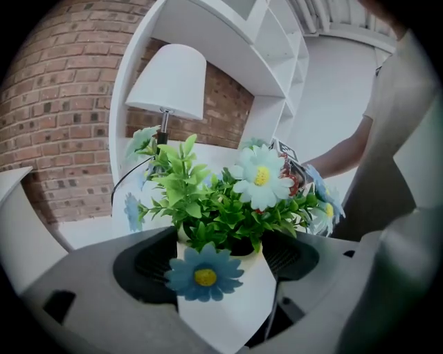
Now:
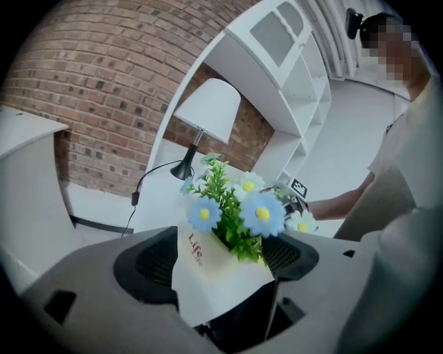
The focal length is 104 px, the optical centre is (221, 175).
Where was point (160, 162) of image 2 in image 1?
[130, 166]
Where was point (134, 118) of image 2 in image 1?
[92, 127]
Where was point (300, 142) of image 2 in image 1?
[285, 103]
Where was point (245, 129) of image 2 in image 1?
[221, 101]
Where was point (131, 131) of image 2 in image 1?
[94, 142]
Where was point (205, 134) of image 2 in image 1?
[175, 116]
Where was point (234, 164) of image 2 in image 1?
[219, 143]
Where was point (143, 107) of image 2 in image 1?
[98, 111]
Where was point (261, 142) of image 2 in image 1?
[242, 112]
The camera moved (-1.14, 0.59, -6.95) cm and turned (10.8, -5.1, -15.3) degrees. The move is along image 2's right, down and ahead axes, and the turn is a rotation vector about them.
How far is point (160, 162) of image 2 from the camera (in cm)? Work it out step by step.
Match in image 1: (130, 166)
Lens distortion: too large to triangulate
Depth ≈ 39.9 cm
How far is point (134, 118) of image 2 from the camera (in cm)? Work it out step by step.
Match in image 1: (92, 127)
Lens distortion: too large to triangulate
Depth ≈ 39.3 cm
